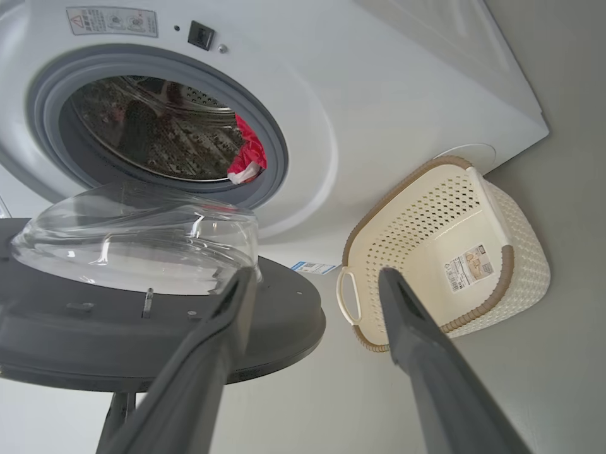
depth reading for pixel (1, 299) (centimeters): 19.4
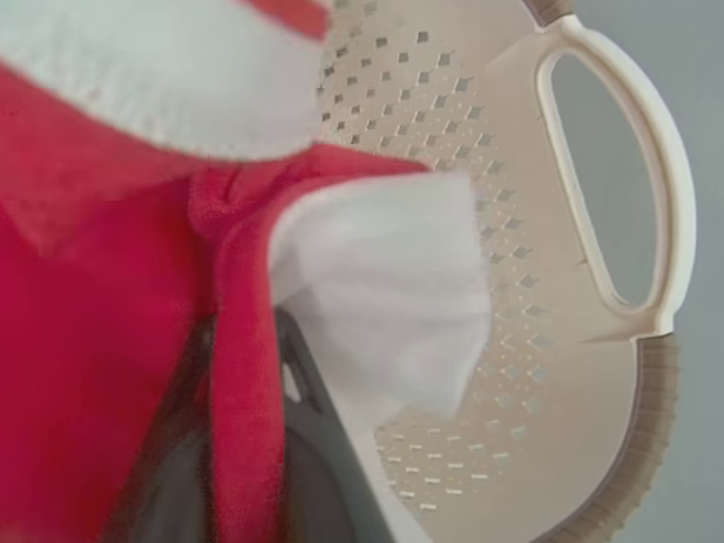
depth reading for pixel (527, 370) (centimeters): 22.3
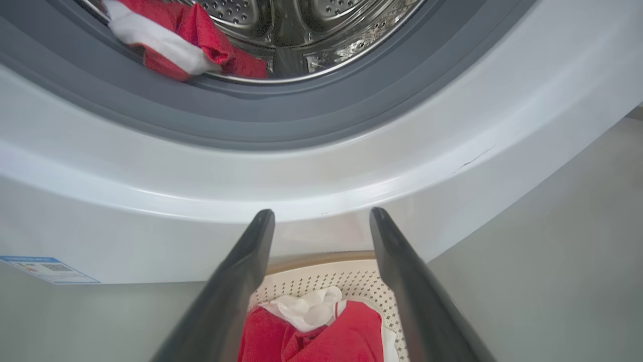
depth reading for pixel (197, 61) (centimeters): 18.8
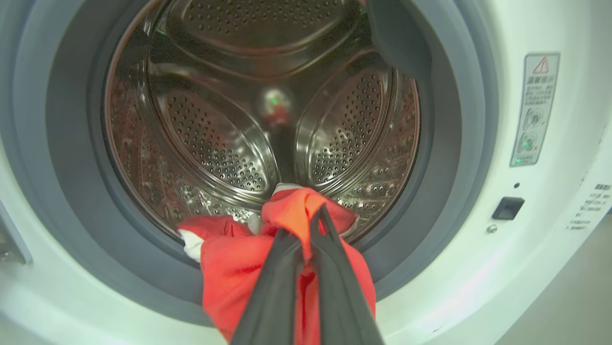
depth reading for pixel (491, 332) (centimeters): 25.2
